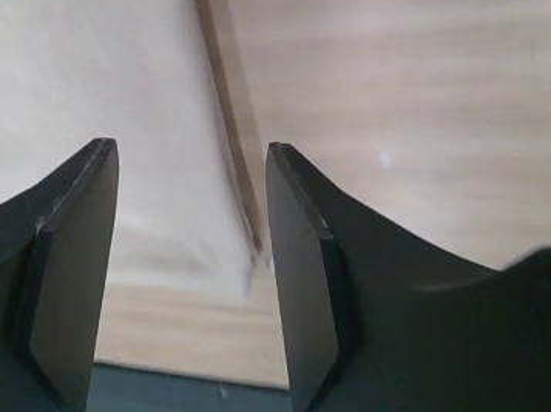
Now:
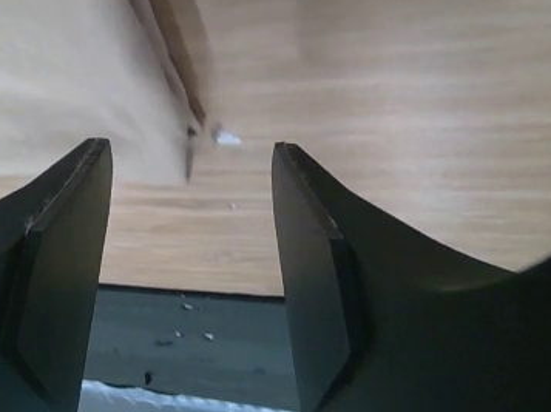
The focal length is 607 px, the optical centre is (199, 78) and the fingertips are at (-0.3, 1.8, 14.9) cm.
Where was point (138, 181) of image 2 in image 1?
[203, 292]
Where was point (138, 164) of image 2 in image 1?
[210, 283]
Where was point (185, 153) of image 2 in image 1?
[247, 278]
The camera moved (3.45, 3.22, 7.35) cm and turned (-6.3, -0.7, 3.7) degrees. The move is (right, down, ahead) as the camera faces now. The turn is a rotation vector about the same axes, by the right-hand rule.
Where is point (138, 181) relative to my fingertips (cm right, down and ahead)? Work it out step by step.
In image 1: (203, 292)
Lens distortion: small
With the camera's turn undone = (203, 292) rotated by (6.3, 0.7, -3.7) degrees = (221, 219)
Disparity in x = 221 - 138 = 83 px
Pixels from centre = 221 - 199 = 22 px
Depth = (focal length × move right - pixels from centre × move ahead) / disparity = (607 × 3.45 - 22 × 7.35) / 83 = (2094.15 - 161.7) / 83 = 1932.45 / 83 = 23.3 cm
Right of the camera = (x - centre x) × depth / focal length = (138 - 199) × 23.3 / 607 = -2.3 cm
Down from the camera = (y - centre y) × depth / focal length = (181 - 78) × 23.3 / 607 = 4.0 cm
From the fingertips = (right, down, depth) - fingertips = (-2.3, 4.0, 23.3) - (-0.3, 1.8, 14.9) = (-2.0, 2.2, 8.4) cm
Would the fingertips close on that exact spot? no
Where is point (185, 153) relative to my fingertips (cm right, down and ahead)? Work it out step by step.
In image 1: (247, 278)
Lens distortion: small
With the camera's turn undone = (247, 278) rotated by (6.3, 0.7, -3.7) degrees = (263, 203)
Disparity in x = 263 - 185 = 78 px
Pixels from centre = 263 - 199 = 64 px
Depth = (focal length × move right - pixels from centre × move ahead) / disparity = (607 × 3.45 - 64 × 7.35) / 78 = (2094.15 - 470.4) / 78 = 1623.75 / 78 = 20.8 cm
Right of the camera = (x - centre x) × depth / focal length = (185 - 199) × 20.8 / 607 = -0.5 cm
Down from the camera = (y - centre y) × depth / focal length = (153 - 78) × 20.8 / 607 = 2.6 cm
From the fingertips = (right, down, depth) - fingertips = (-0.5, 2.6, 20.8) - (-0.3, 1.8, 14.9) = (-0.2, 0.8, 5.9) cm
Would the fingertips close on that exact spot? no
